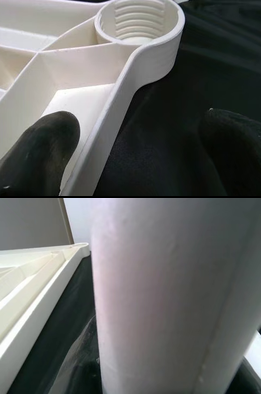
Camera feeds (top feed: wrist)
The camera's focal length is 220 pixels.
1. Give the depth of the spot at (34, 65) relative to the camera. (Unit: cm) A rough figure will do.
13 cm
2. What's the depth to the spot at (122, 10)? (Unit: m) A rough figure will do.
0.16 m
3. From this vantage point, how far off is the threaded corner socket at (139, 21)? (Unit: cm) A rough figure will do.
16 cm
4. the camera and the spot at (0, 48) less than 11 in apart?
Yep
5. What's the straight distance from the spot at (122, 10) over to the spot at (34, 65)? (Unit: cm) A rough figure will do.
7 cm
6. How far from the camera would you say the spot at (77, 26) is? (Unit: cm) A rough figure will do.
15 cm
